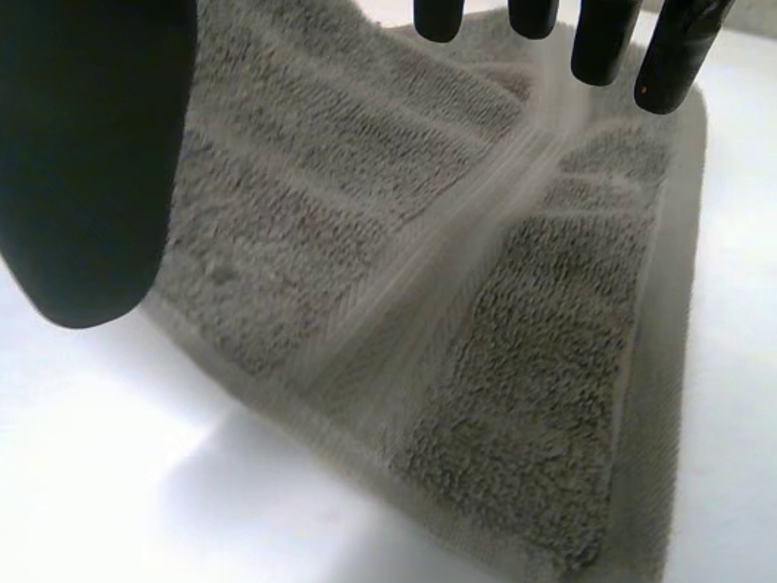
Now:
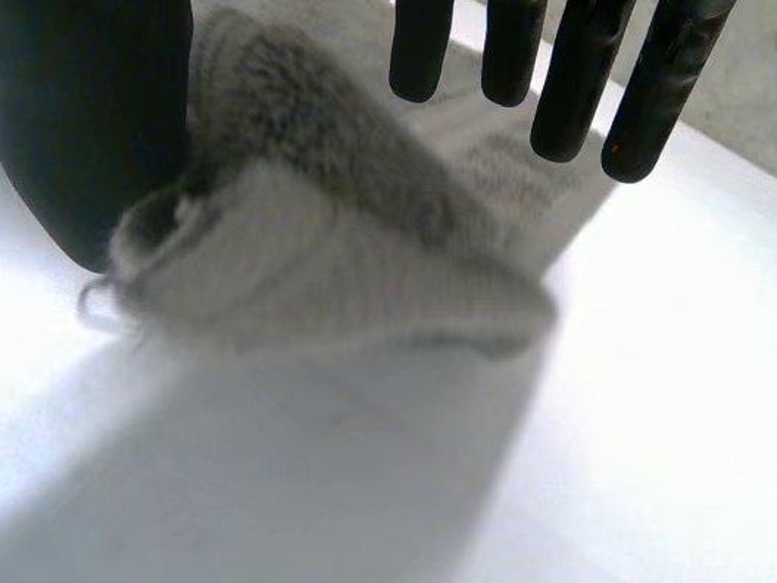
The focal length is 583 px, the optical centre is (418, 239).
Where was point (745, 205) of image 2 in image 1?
out of view
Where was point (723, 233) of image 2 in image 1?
out of view
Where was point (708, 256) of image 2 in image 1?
out of view
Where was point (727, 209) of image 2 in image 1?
out of view
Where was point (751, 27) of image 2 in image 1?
out of view
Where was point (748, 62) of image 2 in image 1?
out of view
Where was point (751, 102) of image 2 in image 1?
out of view
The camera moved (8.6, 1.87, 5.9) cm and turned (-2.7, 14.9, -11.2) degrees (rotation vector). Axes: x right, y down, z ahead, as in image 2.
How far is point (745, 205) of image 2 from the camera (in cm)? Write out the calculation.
Match in image 1: out of view, so can't triangulate
Depth by eye ≈ 51.9 cm
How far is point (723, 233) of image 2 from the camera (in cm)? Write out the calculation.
Match in image 1: out of view, so can't triangulate
Depth by eye ≈ 47.5 cm
